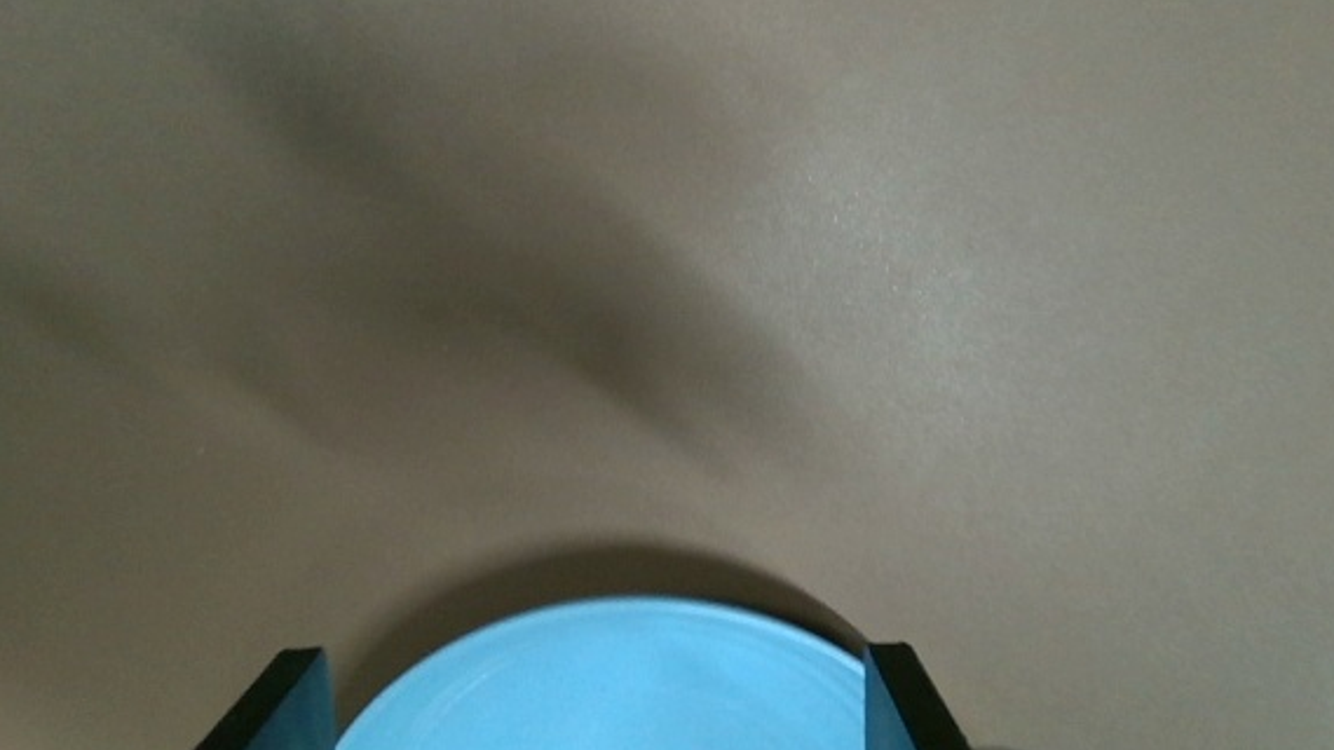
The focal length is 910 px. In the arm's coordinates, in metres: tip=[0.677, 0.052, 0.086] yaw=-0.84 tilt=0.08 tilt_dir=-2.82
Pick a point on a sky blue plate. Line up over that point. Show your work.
Sky blue plate: pixel (631, 739)
Going straight down, the gripper lands at: (626, 483)
Offset right in the picture ≈ 0.000 m
Offset up in the picture ≈ -0.075 m
Picture right, in the arm's axes = (cos(yaw), sin(yaw)) = (cos(-0.84), sin(-0.84)) = (0.667, -0.745)
Picture up, in the arm's axes = (-sin(yaw), cos(yaw)) = (0.745, 0.667)
Move = offset right · picture right + offset up · picture up = 0.000 · (0.667, -0.745) + (-0.075) · (0.745, 0.667) = (-0.056, -0.050) m
New position = tip + move = (0.677, 0.052) + (-0.056, -0.050) = (0.621, 0.002) m
Distance to move = √((-0.056)² + (-0.050)²) = 0.075 m
Already lined up (within 0.02 m)? 0.075 ≥ 0.02, so no
